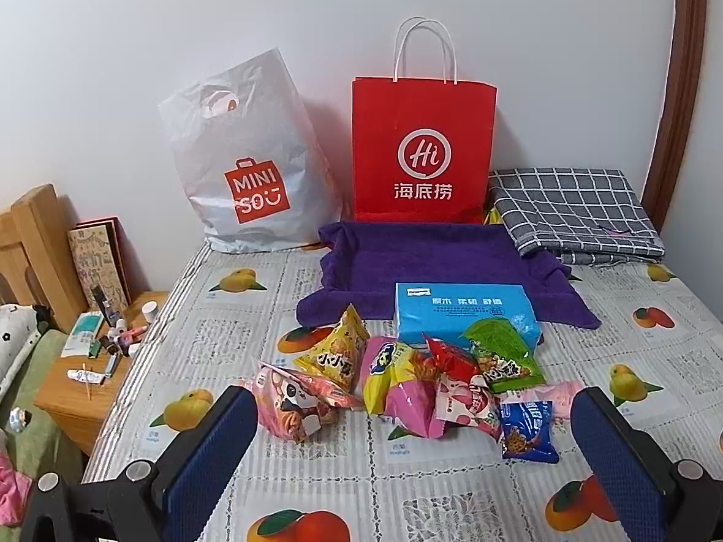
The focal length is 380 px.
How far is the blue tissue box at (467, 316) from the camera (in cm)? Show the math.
Actual span ≈ 15.3 cm
Endpoints: (395, 313), (536, 319)
Span in the image = √((536 - 395)² + (319 - 313)²) = 141 px
Depth = focal length · actual span / span in the image = 380 · 15.3 / 141 = 41.2 cm
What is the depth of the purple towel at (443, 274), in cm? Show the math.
Actual span ≈ 34.5 cm
Endpoints: (322, 273), (567, 276)
Span in the image = √((567 - 322)² + (276 - 273)²) = 245 px
Depth = focal length · actual span / span in the image = 380 · 34.5 / 245 = 53.5 cm
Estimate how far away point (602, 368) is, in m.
0.410
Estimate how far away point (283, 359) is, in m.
0.401
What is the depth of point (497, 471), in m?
0.298
